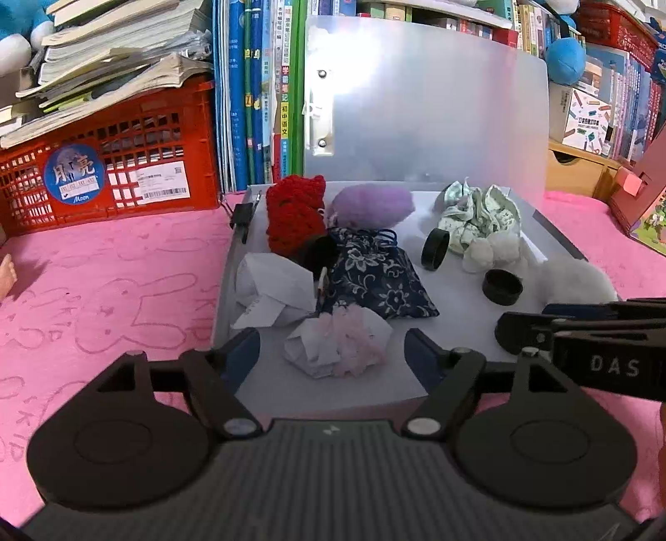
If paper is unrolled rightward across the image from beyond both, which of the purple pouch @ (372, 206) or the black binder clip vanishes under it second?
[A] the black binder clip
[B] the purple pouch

B

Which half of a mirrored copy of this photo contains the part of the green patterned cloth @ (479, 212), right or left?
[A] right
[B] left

B

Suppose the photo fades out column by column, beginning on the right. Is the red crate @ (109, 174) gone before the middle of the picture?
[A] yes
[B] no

B

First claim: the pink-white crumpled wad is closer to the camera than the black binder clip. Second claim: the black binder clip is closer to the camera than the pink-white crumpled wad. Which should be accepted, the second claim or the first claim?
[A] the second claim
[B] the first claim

B

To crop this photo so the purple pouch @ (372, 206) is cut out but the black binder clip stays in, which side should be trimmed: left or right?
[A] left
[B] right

B

